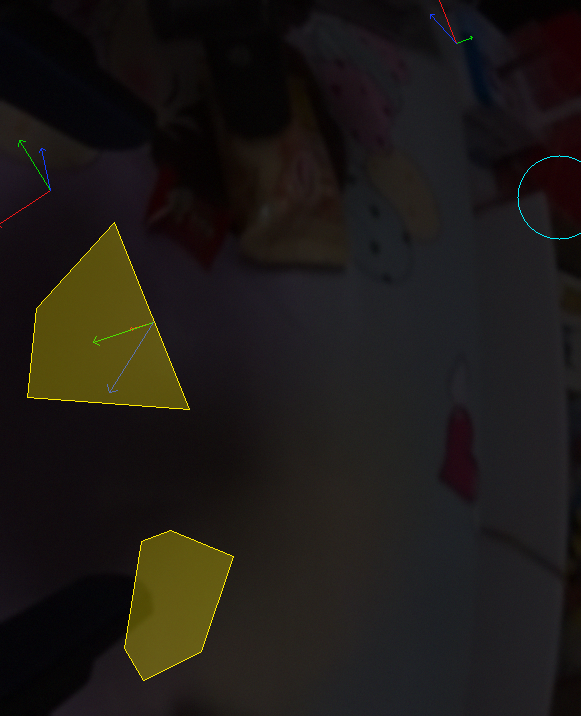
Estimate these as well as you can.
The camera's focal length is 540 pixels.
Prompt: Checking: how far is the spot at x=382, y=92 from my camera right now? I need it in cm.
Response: 31.3

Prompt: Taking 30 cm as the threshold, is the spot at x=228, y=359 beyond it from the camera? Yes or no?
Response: No.

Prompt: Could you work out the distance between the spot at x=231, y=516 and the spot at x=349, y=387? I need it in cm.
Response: 8.5

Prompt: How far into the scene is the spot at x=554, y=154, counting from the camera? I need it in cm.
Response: 47.3

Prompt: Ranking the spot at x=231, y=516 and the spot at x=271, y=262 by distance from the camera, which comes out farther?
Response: spot at x=271, y=262

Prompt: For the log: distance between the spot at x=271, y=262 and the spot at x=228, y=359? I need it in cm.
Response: 5.1

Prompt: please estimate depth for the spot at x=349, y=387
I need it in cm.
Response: 25.2

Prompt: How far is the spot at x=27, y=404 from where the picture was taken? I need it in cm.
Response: 16.3

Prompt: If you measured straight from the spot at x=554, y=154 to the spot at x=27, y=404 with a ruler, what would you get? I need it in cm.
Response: 52.2

